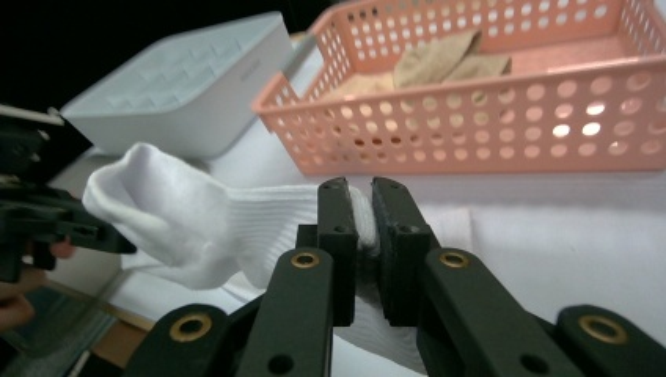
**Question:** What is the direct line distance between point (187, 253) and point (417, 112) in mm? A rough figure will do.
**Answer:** 168 mm

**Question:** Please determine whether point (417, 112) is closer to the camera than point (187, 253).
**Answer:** nope

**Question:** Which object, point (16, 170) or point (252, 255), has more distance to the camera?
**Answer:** point (16, 170)

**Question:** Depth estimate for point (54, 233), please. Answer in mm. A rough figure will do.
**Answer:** 203 mm

